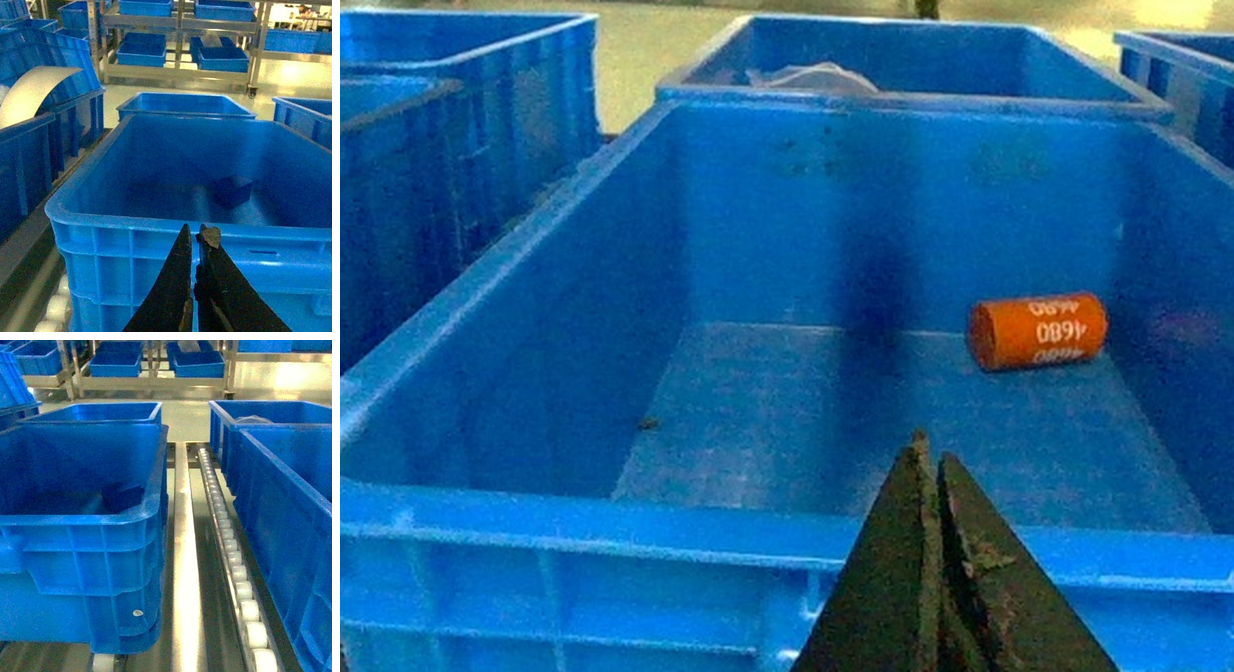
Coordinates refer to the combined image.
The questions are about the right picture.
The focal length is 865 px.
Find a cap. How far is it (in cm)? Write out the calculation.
Pixel: (1038, 328)
Endpoints: (969, 338), (1107, 326)
Size in the image = √((1107 - 969)² + (338 - 326)²) = 139 px
True size ≈ 8.9 cm
Distance = focal length · true size / size in the image = 865 · 8.9 / 139 = 55.4 cm
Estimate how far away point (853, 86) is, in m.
0.78
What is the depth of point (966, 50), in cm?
99.8
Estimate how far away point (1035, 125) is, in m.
0.55
